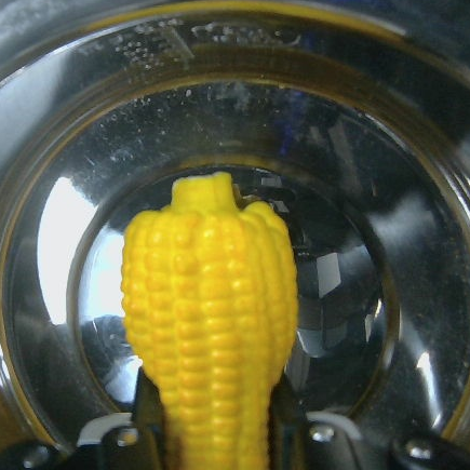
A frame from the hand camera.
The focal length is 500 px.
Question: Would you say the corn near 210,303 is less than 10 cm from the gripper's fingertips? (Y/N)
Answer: Y

